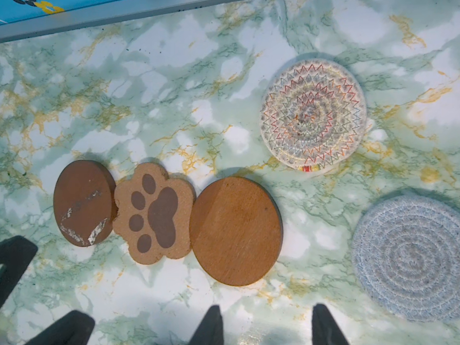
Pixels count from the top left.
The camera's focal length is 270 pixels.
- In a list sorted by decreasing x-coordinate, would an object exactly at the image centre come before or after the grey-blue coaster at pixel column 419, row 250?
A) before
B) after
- B) after
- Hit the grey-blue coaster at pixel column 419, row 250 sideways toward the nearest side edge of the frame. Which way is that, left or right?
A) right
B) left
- A) right
